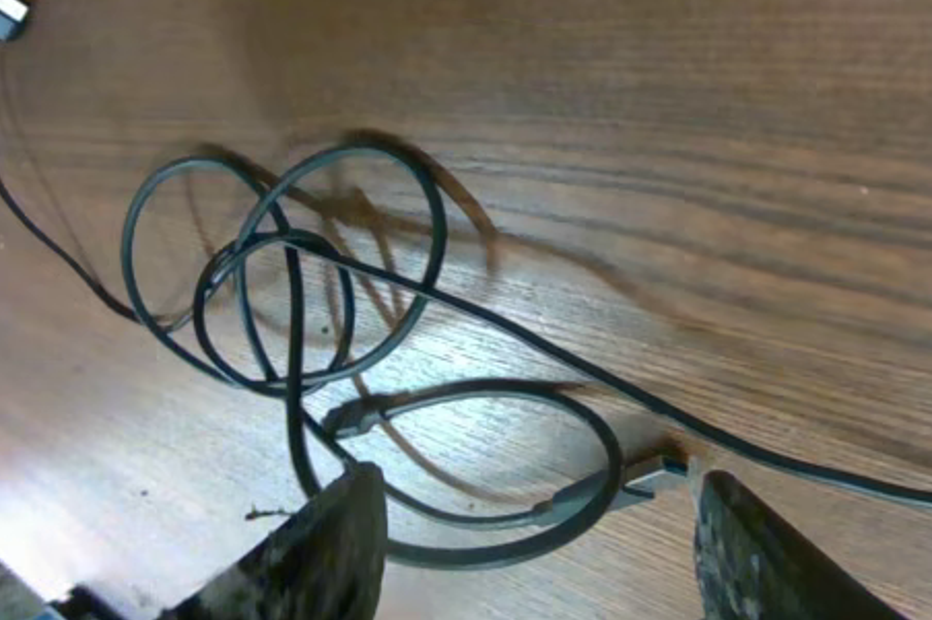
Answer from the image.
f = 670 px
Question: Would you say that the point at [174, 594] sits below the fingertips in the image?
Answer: yes

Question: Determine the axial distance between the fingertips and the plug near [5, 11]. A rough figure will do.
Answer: 10 in

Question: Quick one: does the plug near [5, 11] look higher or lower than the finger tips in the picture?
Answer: higher

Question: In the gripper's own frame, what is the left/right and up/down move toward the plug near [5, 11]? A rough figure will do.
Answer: 10 in to the left; 2 in up

